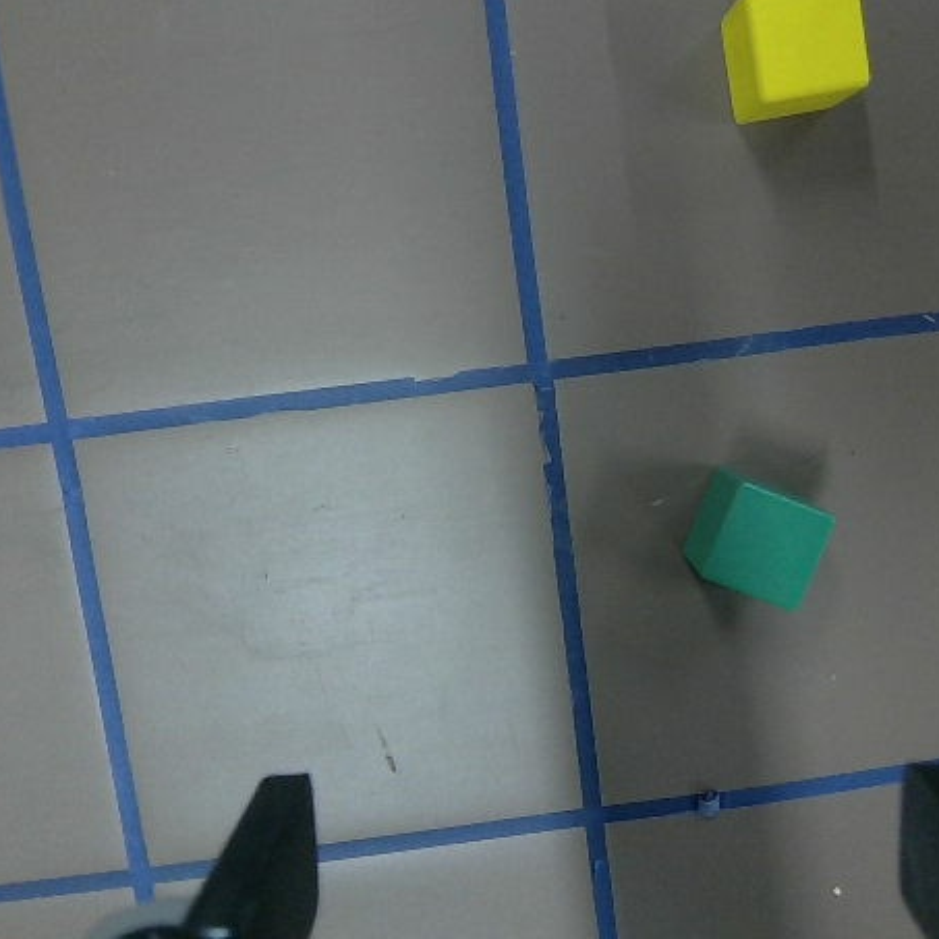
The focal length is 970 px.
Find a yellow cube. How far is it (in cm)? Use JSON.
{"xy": [794, 36], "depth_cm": 41.3}
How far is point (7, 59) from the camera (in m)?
0.437
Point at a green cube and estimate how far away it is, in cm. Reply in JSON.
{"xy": [757, 544], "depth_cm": 43.6}
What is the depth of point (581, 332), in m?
0.473
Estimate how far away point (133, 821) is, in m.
0.507
